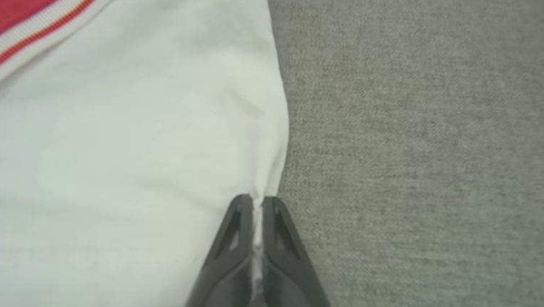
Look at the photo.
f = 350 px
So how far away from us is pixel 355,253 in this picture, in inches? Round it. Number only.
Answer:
4
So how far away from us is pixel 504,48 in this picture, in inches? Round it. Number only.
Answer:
6
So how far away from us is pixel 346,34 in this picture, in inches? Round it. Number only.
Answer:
5
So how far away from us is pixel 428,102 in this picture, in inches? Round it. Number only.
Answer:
5
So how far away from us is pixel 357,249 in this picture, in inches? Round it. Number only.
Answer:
4
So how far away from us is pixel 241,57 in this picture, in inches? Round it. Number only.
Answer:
5
